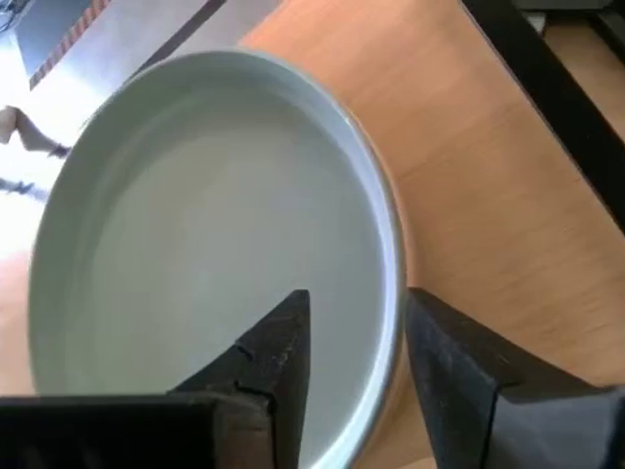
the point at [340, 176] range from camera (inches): 6.2
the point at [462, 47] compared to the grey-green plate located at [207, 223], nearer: point at [462, 47]
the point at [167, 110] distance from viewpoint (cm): 19.5
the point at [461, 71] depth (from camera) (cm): 15.2
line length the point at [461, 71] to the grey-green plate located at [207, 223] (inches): 4.8
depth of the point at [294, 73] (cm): 14.5
